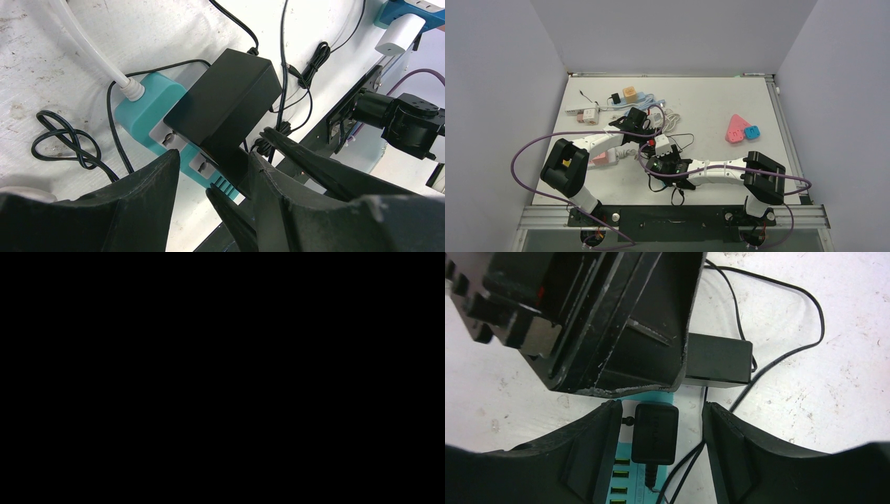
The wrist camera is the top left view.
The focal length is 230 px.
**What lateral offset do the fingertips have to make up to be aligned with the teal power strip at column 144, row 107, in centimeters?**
4.5 centimeters left

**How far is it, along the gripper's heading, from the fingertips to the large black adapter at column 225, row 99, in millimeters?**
18 millimeters

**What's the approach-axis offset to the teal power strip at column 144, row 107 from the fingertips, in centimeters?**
2.3 centimeters

